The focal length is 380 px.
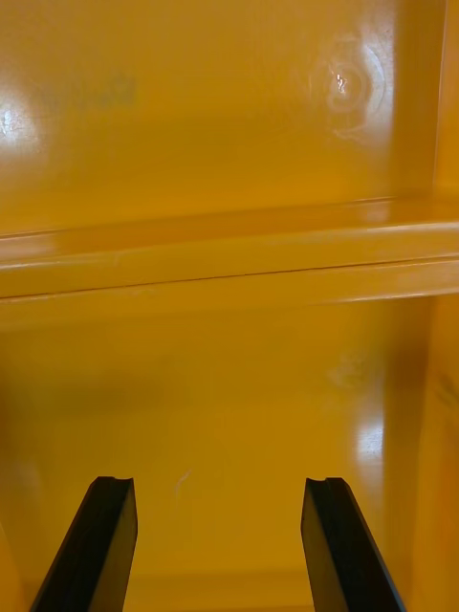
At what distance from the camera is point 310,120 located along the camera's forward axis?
0.19 meters

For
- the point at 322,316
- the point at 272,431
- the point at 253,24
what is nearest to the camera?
the point at 253,24

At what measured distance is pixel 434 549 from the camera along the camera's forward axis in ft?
0.83

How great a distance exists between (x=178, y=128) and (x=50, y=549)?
0.31 m

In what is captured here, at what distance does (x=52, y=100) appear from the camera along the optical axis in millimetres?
189

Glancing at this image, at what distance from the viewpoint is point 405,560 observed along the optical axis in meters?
0.28

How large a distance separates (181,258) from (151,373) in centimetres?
10.8

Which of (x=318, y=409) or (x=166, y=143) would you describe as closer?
(x=166, y=143)

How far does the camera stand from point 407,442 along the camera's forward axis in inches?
9.84

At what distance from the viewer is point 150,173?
200mm

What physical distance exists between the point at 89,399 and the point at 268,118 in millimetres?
195

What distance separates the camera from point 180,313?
156mm

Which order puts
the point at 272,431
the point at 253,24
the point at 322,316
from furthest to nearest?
the point at 272,431 > the point at 322,316 > the point at 253,24

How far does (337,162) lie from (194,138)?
7.6cm

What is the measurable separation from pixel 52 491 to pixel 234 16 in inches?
12.18

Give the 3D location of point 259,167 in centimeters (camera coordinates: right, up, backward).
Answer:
(2.0, 7.3, -19.9)

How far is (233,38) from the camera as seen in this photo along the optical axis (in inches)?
7.10

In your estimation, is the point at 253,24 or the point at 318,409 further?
the point at 318,409

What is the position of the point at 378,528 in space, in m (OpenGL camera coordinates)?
(0.115, -0.163, -0.274)

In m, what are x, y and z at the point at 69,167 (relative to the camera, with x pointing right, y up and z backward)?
(-0.080, 0.073, -0.199)

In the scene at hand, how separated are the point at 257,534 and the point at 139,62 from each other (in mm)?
308

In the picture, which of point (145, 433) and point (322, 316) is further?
point (145, 433)

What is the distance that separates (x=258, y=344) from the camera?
0.23 m
